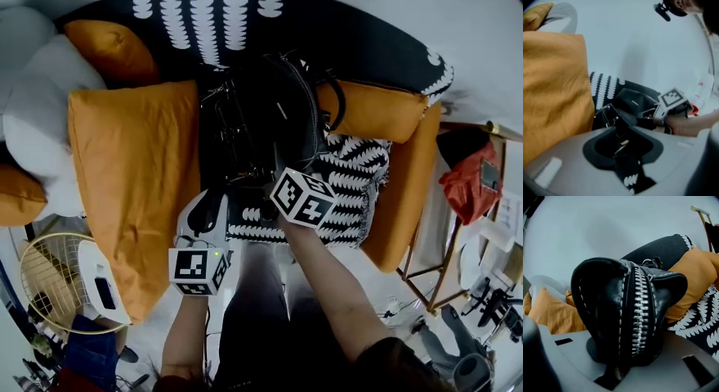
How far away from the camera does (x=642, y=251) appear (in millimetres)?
231

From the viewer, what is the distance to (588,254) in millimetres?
293

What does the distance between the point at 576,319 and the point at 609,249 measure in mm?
374

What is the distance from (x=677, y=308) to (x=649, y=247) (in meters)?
0.284

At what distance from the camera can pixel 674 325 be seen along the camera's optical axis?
141 mm

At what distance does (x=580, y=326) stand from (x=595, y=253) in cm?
37.8

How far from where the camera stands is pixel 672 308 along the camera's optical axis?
14.3 cm

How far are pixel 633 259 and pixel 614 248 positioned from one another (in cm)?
12.8

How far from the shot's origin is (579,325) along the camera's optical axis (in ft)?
0.616

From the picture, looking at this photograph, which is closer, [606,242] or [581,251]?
[606,242]

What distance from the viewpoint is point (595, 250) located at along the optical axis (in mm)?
279

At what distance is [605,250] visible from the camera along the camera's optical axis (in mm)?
278

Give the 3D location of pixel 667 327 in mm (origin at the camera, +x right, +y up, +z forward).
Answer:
(168, -124, 154)

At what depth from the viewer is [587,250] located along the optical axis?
0.277 meters

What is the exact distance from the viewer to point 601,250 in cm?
27.6

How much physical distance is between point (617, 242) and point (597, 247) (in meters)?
0.114

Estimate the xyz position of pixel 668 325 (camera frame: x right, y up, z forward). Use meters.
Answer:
(0.171, -0.118, 0.157)

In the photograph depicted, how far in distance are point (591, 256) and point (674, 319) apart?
513 mm

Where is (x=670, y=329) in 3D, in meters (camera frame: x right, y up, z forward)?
(0.176, -0.129, 0.144)
